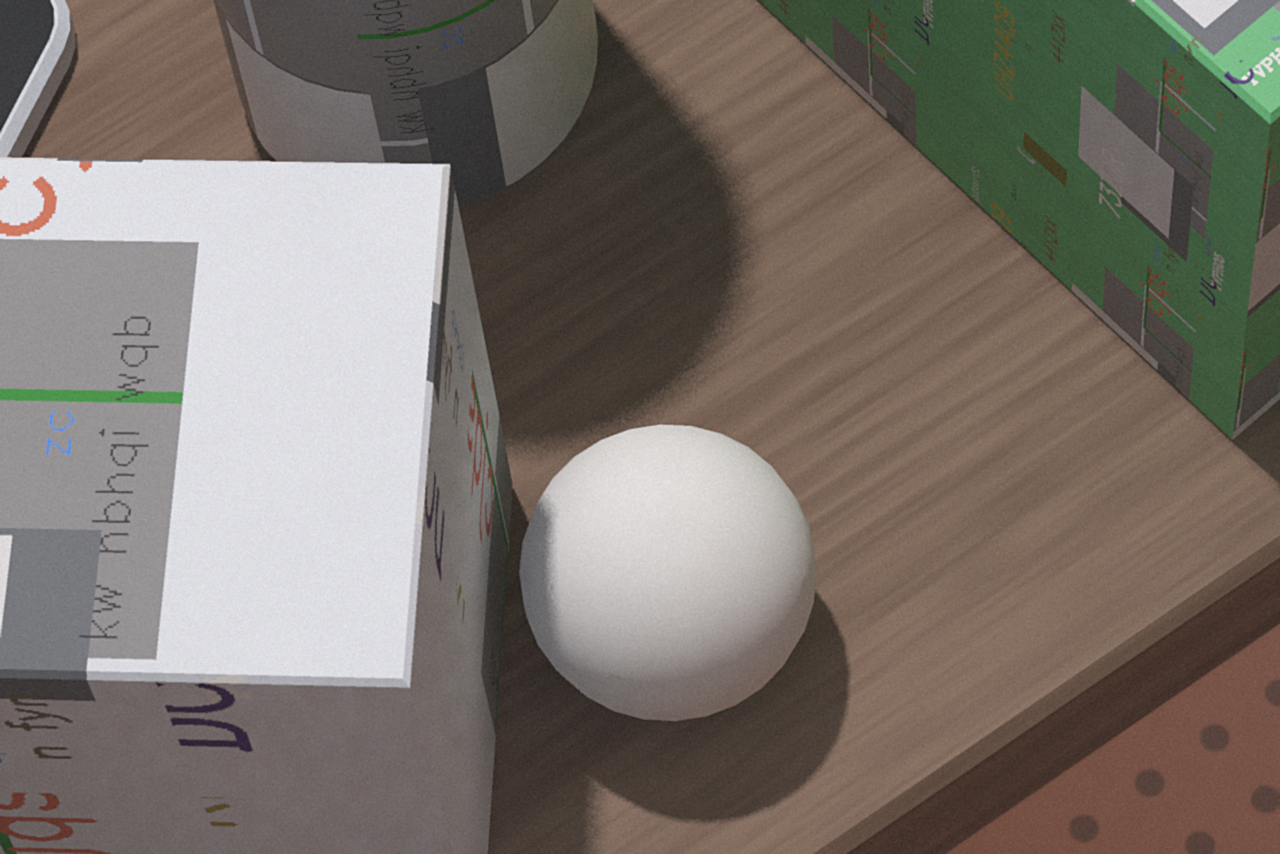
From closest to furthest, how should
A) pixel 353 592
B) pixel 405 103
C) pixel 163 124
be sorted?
pixel 353 592 < pixel 405 103 < pixel 163 124

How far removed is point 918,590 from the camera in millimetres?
662

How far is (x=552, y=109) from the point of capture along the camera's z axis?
68.1cm

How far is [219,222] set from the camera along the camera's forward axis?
0.586 metres

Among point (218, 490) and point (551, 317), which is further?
point (551, 317)

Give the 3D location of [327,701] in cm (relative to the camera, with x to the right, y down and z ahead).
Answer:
(-3.7, 3.2, 56.4)

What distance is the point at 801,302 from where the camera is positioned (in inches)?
26.89

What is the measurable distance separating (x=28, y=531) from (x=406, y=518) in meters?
0.045

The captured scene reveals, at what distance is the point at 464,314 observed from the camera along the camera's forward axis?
608 mm

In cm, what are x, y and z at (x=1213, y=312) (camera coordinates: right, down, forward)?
(7.7, -1.5, 64.3)

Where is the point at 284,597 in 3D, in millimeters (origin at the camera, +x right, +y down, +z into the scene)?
(-42, 20, 564)

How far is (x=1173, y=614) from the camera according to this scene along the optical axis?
659 mm

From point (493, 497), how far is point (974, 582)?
0.226 feet

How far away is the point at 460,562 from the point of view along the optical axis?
60.9 cm

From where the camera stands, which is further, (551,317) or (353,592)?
(551,317)

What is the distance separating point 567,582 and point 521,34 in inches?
3.14

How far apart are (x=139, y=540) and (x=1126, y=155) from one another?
147 millimetres

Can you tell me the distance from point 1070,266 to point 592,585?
0.093 meters

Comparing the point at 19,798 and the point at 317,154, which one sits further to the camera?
the point at 317,154

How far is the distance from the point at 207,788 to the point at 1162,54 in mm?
150

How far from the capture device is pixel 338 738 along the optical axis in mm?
574

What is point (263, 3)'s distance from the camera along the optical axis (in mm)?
644

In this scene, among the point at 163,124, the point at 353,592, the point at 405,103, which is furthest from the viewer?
the point at 163,124
